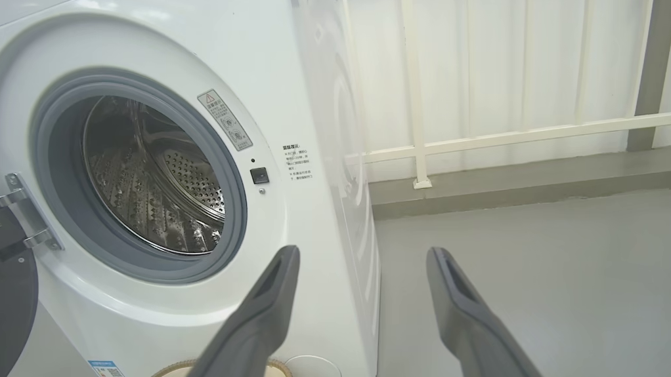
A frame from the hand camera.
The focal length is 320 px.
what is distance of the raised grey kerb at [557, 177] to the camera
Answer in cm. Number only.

115.2

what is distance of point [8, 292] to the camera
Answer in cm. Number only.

48.0

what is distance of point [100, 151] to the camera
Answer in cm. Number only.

59.6

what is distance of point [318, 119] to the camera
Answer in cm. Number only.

39.4

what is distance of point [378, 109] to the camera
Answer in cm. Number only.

118.1

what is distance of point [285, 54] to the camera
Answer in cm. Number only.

35.7

